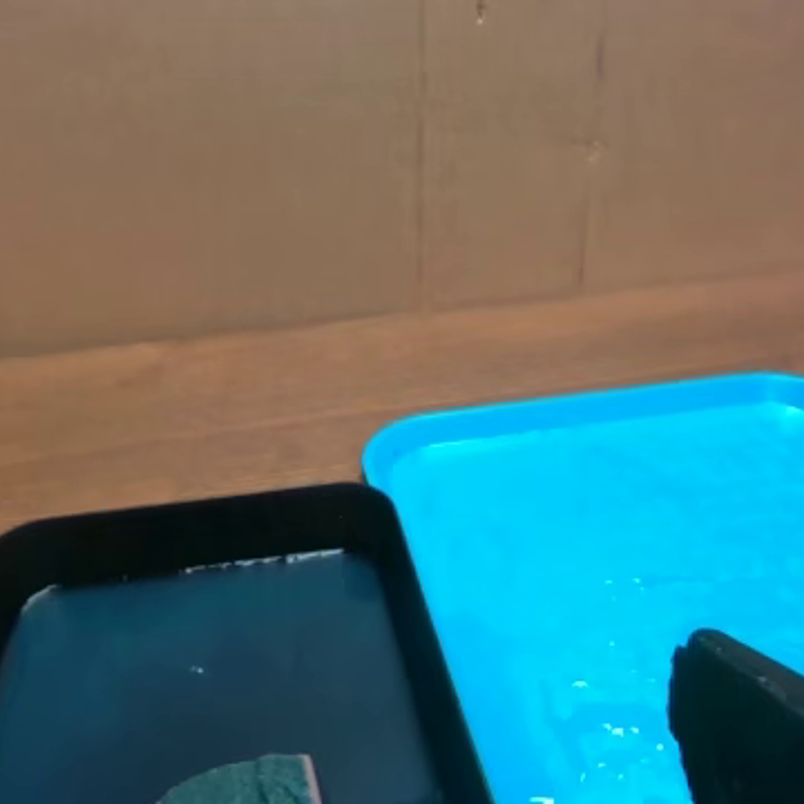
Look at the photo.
the blue plate @ 731,503 depth along approach from fingertips - 9.6 inches
L/R of the blue plate @ 731,503 w.r.t. gripper - right
